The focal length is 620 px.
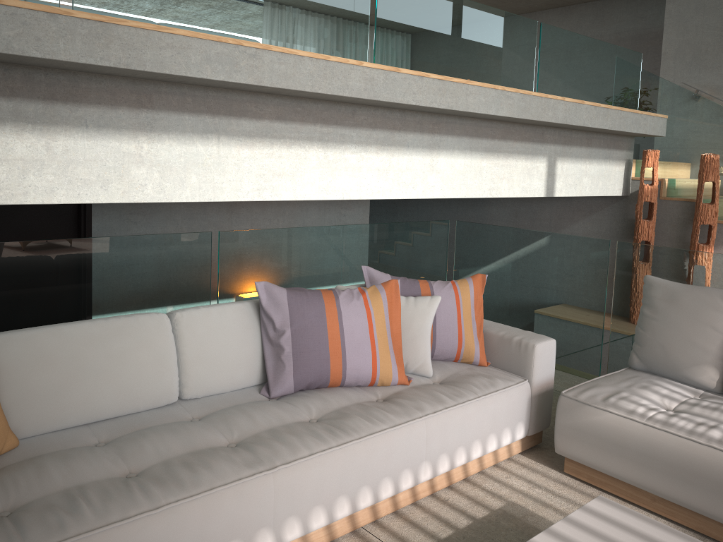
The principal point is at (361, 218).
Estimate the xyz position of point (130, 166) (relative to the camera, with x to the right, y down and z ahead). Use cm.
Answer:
(-107, -24, 288)

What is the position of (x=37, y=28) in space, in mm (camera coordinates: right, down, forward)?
(-1205, -706, 2317)

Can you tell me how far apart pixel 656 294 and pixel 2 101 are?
3.20 m

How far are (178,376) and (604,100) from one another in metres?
4.37

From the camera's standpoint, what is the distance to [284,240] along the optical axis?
161 inches

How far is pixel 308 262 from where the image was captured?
4244 mm

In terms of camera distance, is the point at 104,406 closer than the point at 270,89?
Yes

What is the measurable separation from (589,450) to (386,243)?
7.41 ft

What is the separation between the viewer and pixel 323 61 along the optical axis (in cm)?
318

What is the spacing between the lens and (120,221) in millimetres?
4543

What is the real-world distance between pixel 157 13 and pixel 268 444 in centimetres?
192

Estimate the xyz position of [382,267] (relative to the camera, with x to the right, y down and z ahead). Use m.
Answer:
(0.16, 0.37, 4.71)

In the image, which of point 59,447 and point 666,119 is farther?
point 666,119

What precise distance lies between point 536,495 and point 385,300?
42.6 inches

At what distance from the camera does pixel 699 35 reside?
6.90m

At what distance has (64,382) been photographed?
7.62 ft

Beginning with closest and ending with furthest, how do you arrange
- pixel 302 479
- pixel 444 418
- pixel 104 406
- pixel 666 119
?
pixel 302 479 → pixel 104 406 → pixel 444 418 → pixel 666 119

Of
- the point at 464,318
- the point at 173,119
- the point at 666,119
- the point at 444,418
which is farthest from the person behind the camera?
the point at 666,119

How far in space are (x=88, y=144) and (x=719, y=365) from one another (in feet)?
10.2

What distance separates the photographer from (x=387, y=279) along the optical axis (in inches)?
130

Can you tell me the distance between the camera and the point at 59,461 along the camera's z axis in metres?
2.06

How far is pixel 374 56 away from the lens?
12.1ft

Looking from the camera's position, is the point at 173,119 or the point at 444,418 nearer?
the point at 444,418
